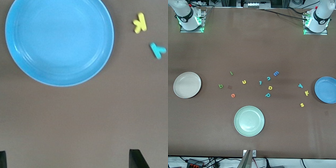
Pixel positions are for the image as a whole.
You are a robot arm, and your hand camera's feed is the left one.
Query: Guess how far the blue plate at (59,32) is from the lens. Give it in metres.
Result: 0.39m
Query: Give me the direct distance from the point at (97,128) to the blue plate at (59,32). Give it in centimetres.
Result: 24cm
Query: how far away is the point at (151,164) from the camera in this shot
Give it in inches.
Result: 22in
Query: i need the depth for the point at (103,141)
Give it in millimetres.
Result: 520mm
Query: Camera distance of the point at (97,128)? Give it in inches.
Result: 20in
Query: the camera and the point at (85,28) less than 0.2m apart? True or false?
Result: False
